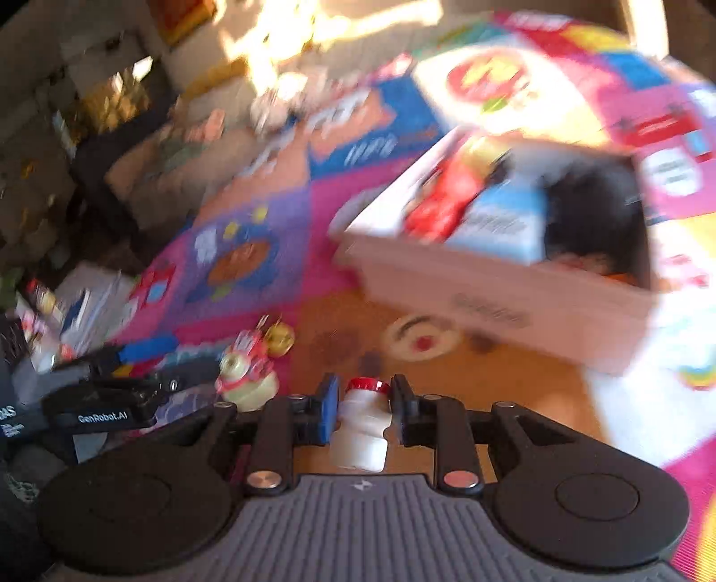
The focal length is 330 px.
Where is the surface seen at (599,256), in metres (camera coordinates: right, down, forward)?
(0.164, -0.031, 0.187)

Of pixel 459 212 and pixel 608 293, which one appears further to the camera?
pixel 459 212

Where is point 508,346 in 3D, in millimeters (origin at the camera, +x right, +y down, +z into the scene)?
(93, 29, 198)

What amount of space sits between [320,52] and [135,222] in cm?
147.9

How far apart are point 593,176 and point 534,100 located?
24.8cm

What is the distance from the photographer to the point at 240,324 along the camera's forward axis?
0.945 ft

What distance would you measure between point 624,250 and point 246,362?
10.45 inches

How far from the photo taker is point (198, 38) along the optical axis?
57.74 inches

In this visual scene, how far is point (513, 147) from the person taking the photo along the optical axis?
0.909 ft

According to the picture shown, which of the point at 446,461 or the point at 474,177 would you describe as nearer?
the point at 446,461

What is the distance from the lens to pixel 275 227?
1.284 feet

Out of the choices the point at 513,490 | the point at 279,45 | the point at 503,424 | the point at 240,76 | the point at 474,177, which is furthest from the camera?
the point at 240,76

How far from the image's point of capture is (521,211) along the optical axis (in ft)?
0.719

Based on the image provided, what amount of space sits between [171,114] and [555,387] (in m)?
2.383

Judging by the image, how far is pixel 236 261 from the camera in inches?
14.51

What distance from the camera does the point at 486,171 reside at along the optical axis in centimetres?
26.7

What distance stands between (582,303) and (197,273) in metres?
0.407

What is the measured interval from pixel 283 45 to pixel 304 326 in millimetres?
1610

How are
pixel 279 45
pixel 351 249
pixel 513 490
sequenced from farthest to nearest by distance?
pixel 279 45 → pixel 351 249 → pixel 513 490

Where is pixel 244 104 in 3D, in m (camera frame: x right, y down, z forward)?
(-0.630, -1.052, 1.472)

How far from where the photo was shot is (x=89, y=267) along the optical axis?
96.9 centimetres

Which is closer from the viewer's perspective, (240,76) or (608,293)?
(608,293)

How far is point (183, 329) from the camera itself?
1.015 ft
